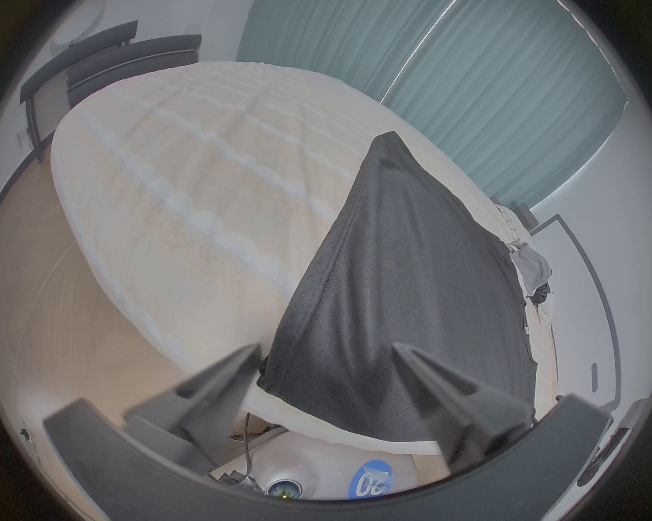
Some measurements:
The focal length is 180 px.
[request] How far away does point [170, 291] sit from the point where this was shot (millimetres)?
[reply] approx. 79mm
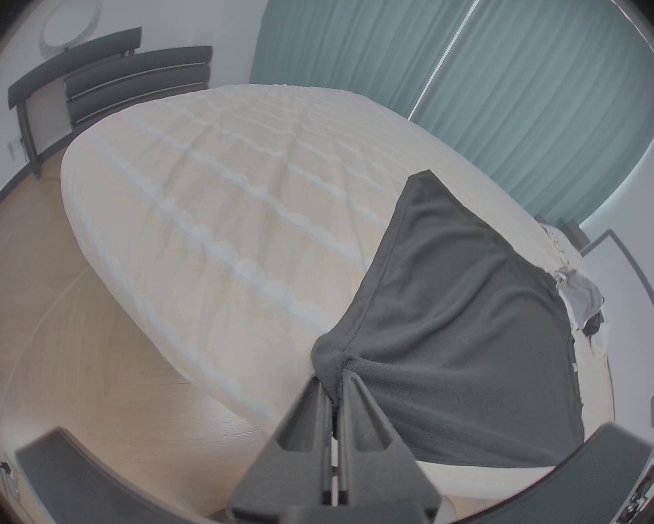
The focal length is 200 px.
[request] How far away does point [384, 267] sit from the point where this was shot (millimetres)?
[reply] approx. 180mm
